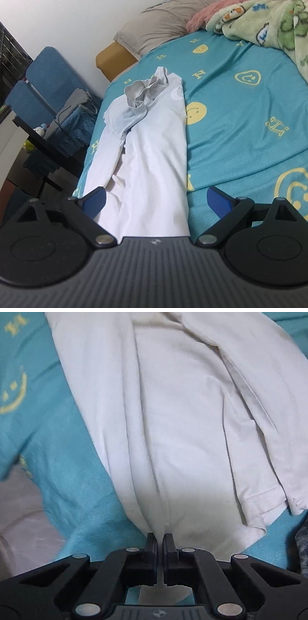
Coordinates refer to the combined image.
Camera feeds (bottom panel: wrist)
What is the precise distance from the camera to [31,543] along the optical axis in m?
0.604

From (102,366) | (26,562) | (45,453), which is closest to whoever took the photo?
(102,366)

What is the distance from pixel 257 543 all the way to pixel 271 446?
0.306ft

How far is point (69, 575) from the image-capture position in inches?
3.04

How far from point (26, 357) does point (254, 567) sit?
0.384 m

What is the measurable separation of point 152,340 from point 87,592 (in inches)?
10.84

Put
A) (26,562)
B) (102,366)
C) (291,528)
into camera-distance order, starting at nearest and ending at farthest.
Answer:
(291,528) < (102,366) < (26,562)

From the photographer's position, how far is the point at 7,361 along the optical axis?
0.327 m

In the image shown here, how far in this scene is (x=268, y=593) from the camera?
0.061 m

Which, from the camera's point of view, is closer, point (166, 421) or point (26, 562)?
point (166, 421)

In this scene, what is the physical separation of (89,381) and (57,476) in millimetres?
111

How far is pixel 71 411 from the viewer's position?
267mm

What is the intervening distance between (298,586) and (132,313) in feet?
1.125

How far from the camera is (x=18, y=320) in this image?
0.345 m

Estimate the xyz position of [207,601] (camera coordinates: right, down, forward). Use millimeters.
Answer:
(16, 41, 65)

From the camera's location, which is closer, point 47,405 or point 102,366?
point 102,366

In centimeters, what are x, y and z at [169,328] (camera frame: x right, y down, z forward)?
(1.9, -17.7, 27.5)

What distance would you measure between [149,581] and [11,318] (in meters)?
0.517

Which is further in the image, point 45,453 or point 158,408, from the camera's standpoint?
point 45,453

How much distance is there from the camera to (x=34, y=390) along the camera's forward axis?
0.285m

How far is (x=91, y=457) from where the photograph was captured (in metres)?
0.250

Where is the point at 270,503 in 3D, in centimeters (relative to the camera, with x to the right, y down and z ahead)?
(10.6, 3.3, 20.2)

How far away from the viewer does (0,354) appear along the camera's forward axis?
339mm
